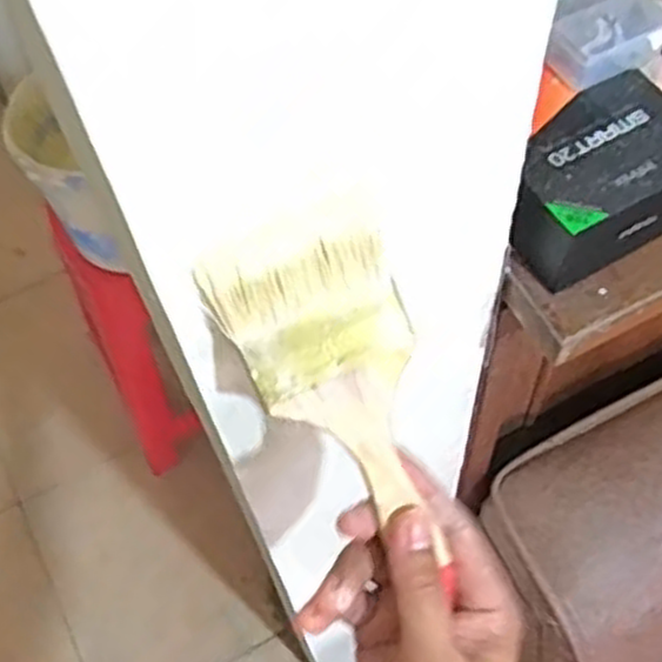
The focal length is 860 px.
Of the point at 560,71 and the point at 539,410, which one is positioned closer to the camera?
the point at 560,71

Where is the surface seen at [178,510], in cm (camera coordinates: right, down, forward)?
(-24.7, 29.1, 139.3)

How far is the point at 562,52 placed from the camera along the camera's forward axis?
443 mm

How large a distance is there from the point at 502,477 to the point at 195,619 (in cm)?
76.3

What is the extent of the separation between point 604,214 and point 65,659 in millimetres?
1170

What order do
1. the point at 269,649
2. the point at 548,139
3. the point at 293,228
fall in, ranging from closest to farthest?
the point at 293,228 < the point at 548,139 < the point at 269,649

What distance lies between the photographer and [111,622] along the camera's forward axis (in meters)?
1.319

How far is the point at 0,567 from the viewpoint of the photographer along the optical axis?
1377 mm

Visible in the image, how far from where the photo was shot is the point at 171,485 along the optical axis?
141.1cm

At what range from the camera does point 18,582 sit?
1.359 meters

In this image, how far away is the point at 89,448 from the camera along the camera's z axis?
144.5 cm

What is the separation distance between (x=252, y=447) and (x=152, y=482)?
98.0cm

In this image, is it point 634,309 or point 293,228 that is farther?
point 634,309

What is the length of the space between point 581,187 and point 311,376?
0.552 feet

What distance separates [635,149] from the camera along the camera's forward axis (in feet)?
1.384

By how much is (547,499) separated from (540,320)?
31.0 cm

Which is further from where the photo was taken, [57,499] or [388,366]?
[57,499]

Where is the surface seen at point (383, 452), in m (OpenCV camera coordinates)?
(0.022, 0.051, 0.358)

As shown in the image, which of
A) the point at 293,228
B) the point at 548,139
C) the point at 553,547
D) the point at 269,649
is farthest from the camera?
the point at 269,649

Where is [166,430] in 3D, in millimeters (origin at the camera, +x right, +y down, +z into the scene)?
(-268, 163, 1412)

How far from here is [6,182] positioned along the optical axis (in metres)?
1.792

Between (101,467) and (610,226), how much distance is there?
1.173 m

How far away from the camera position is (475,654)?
35.3 centimetres
